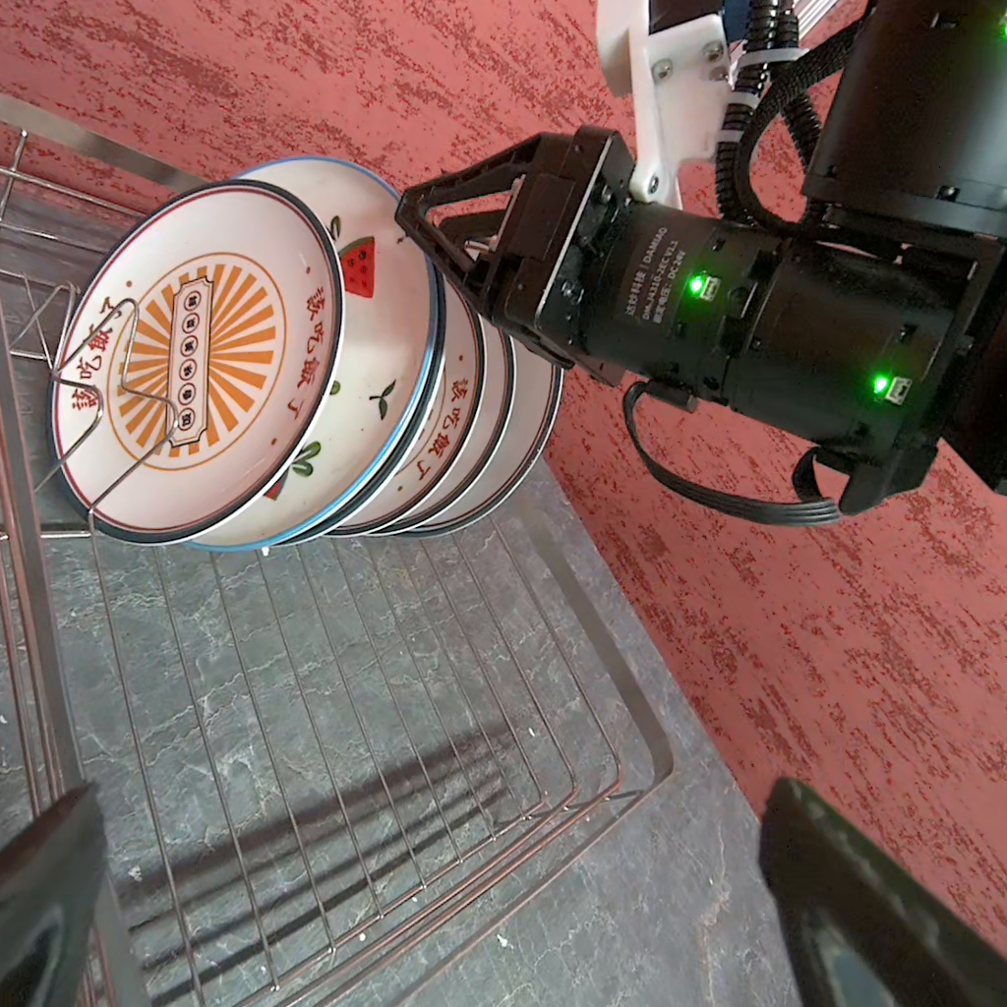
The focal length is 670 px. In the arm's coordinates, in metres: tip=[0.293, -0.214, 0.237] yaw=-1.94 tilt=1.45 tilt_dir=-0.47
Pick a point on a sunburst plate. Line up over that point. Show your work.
Sunburst plate: at (201, 368)
Spot straight below the gripper: below the picture
Offset right in the picture ≈ -0.042 m
Offset up in the picture ≈ 0.250 m
Picture right, in the arm's axes = (cos(yaw), sin(yaw)) = (cos(-1.94), sin(-1.94)) = (-0.361, -0.933)
Picture up, in the arm's axes = (-sin(yaw), cos(yaw)) = (0.933, -0.361)
Move = offset right * picture right + offset up * picture up = -0.042 * (-0.361, -0.933) + 0.250 * (0.933, -0.361) = (0.248, -0.051) m
Goal = tip + move = (0.293, -0.214) + (0.248, -0.051) = (0.541, -0.265) m
Length of the move = sqrt(0.248^2 + (-0.051)^2) = 0.253 m
Lined up already (within 0.02 m)? 0.253 >= 0.02, so no
